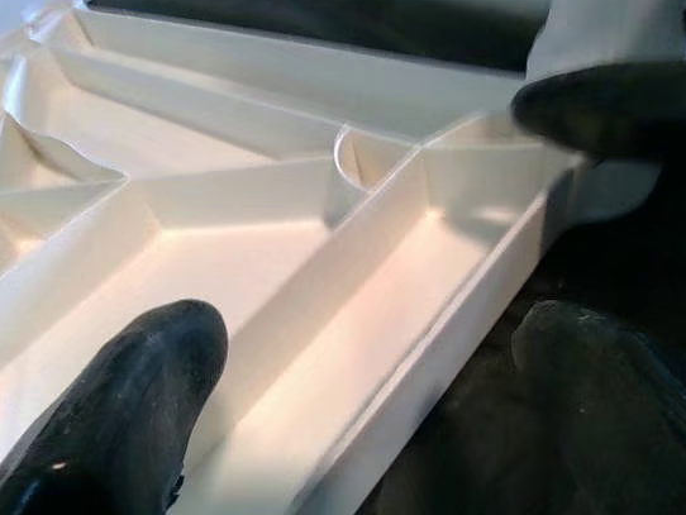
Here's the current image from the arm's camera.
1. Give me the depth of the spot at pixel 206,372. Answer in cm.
About 9.2 cm.
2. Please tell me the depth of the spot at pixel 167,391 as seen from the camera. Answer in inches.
2.9 in.
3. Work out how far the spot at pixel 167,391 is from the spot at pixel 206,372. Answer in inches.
My estimate is 0.7 in.
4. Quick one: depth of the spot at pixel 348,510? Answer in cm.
It's roughly 11.7 cm from the lens.
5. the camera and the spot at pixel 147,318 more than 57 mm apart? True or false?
true
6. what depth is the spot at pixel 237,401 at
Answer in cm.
Roughly 14.0 cm from the viewpoint.
